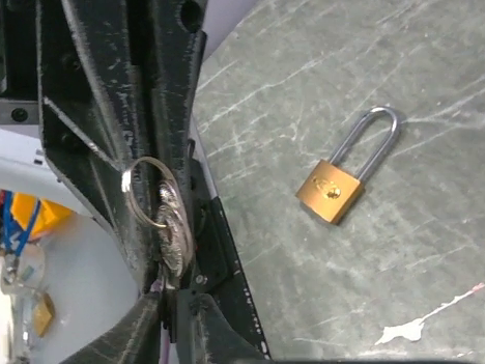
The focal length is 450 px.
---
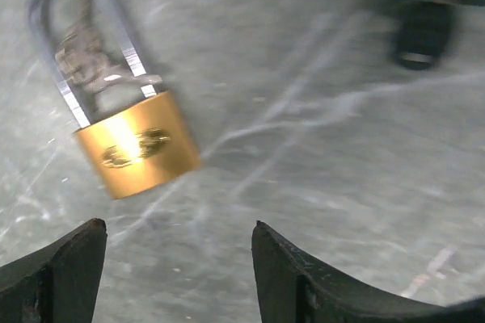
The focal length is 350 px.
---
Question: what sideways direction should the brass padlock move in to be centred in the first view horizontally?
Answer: left

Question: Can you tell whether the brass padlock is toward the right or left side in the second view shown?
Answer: left

